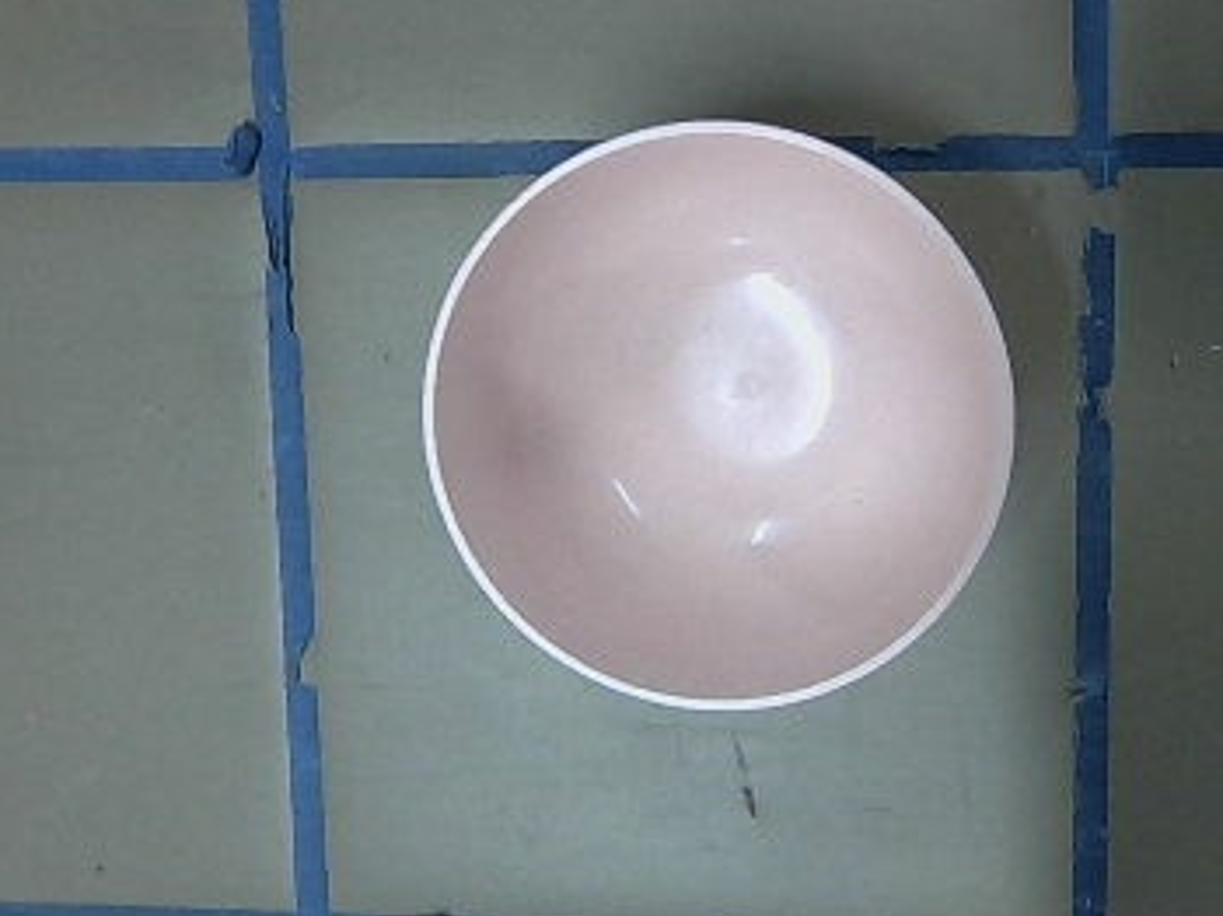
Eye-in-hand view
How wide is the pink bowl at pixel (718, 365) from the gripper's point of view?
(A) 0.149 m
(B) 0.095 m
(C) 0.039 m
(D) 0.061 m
(A)
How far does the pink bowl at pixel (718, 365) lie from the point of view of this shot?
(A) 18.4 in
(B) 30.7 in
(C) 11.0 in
(A)
